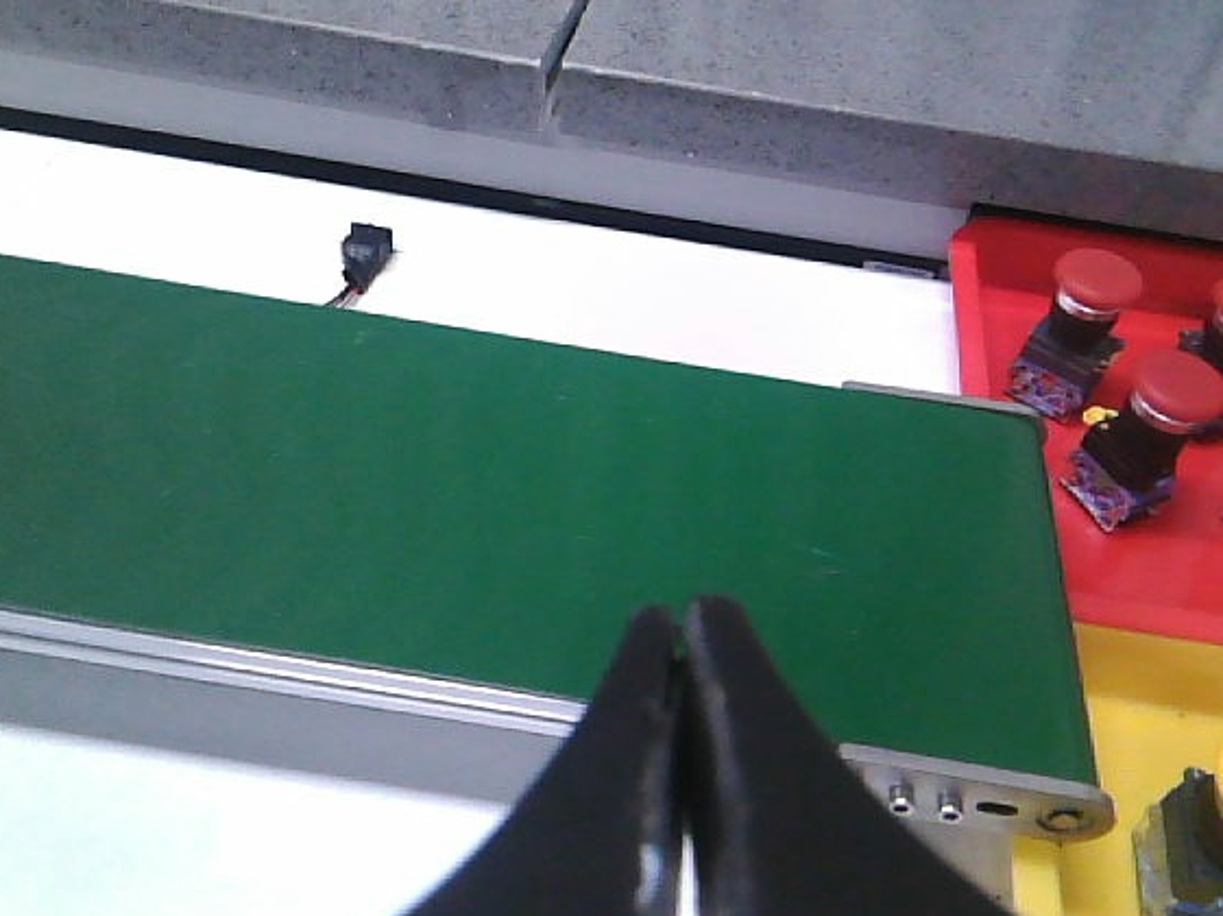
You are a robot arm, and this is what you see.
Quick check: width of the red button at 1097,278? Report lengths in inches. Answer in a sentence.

Measured across, the red button at 1097,278 comes to 1.4 in.

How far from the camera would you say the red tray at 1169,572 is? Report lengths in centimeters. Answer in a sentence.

Along the camera's viewing axis, the red tray at 1169,572 is 45.1 cm out.

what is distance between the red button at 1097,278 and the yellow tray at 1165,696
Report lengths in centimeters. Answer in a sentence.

A straight line from the red button at 1097,278 to the yellow tray at 1165,696 would be 17.3 cm long.

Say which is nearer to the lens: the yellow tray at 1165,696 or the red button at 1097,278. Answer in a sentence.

Comparing the yellow tray at 1165,696 with the red button at 1097,278, the nearer to the camera is the yellow tray.

